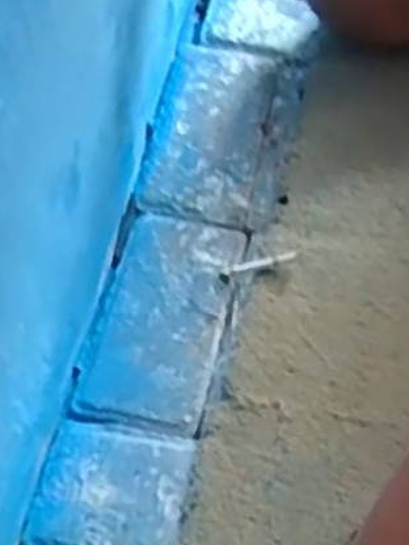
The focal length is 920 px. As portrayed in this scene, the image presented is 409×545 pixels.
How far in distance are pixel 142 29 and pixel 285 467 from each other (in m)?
0.421

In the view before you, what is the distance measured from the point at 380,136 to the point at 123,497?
0.437 metres

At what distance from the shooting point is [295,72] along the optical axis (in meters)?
0.963

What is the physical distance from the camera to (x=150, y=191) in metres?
0.898

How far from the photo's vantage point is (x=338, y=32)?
0.969 m

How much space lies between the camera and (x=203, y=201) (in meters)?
0.890

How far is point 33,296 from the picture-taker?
70.2 centimetres

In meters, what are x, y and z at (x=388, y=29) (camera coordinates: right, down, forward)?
(0.195, -0.257, 0.961)

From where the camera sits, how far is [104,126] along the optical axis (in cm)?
78.9

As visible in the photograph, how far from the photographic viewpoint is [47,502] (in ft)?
2.403

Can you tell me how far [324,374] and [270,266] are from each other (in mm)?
121

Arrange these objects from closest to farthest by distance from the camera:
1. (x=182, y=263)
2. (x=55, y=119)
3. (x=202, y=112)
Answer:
(x=55, y=119) → (x=182, y=263) → (x=202, y=112)

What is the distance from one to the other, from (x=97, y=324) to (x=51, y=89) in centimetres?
23.6

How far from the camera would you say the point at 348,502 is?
70.2 cm

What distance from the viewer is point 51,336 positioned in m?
0.741

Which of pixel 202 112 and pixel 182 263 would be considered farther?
pixel 202 112

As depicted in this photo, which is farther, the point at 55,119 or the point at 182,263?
the point at 182,263

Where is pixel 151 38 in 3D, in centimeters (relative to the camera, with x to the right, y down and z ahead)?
(-4.9, -22.6, 90.8)

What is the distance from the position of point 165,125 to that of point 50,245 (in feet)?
0.866

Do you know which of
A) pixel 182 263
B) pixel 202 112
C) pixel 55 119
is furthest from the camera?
pixel 202 112

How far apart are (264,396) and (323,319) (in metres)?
0.093

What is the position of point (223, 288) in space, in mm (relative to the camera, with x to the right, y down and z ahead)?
(18, 15, 835)
